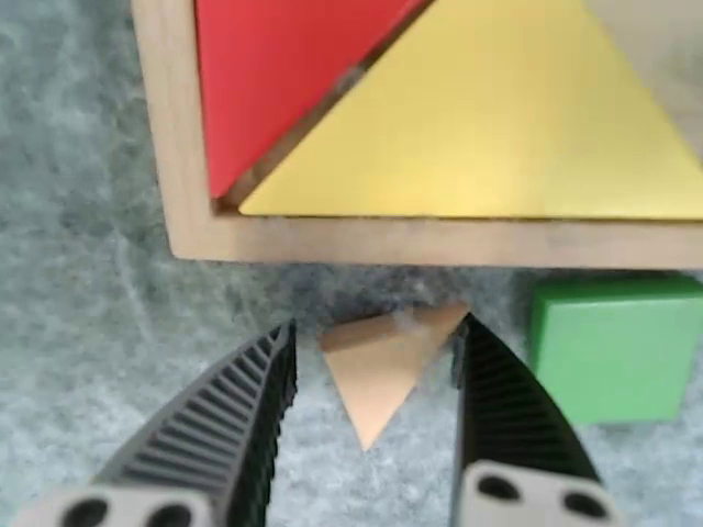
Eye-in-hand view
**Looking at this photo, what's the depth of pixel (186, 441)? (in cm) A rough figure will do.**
In camera coordinates, pixel (186, 441) has a depth of 9 cm.

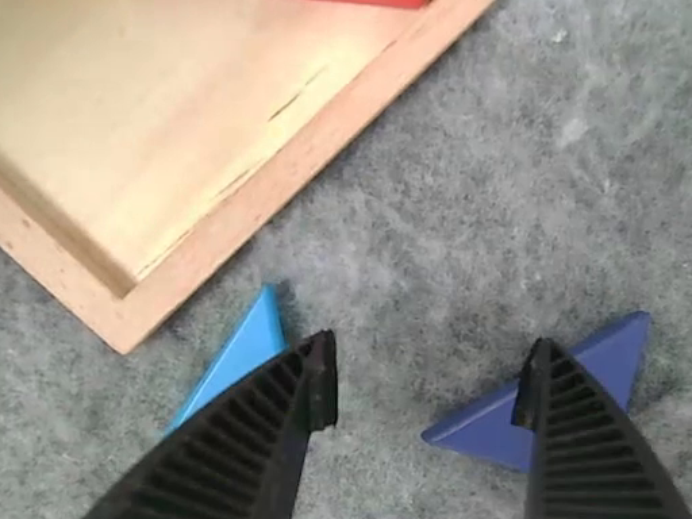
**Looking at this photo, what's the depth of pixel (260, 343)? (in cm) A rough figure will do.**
In camera coordinates, pixel (260, 343) has a depth of 15 cm.

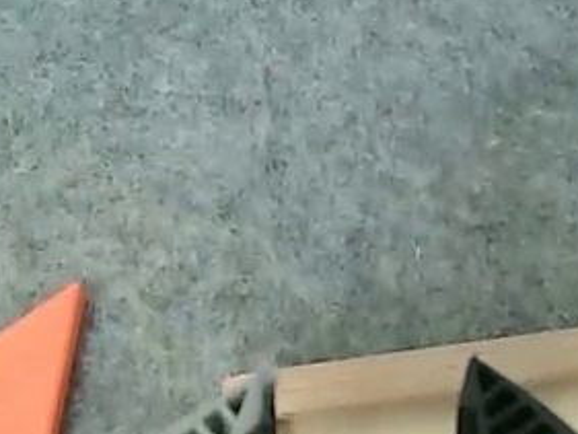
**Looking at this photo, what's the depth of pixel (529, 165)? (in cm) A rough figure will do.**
In camera coordinates, pixel (529, 165) has a depth of 20 cm.

